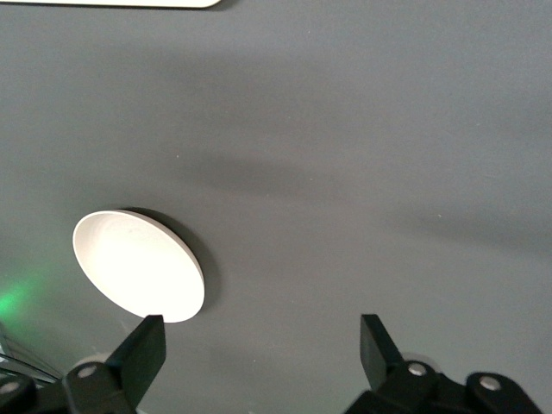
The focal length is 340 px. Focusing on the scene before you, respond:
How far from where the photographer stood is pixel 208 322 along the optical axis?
0.522 metres

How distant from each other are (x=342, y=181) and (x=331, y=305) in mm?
182

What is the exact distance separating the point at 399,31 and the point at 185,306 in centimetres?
42.9

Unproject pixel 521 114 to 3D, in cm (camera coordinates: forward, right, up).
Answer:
(26.2, 19.3, 7.5)

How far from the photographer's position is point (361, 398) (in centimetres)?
8.5

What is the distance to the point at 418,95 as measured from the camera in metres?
0.273

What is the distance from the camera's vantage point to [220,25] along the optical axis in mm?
284

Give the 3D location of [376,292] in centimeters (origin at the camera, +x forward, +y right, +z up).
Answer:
(40.0, 11.8, -10.1)

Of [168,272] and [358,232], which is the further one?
[168,272]

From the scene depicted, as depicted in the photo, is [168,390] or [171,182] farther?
[168,390]

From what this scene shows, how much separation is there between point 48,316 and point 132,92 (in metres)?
0.548

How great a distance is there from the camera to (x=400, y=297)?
1.294ft

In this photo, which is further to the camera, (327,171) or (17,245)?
(17,245)

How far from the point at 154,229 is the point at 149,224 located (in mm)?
21

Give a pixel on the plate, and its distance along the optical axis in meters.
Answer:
[138, 263], 0.480 meters

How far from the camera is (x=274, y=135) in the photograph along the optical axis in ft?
1.068

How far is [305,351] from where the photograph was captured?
497 mm

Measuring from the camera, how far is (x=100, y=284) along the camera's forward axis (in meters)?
0.504
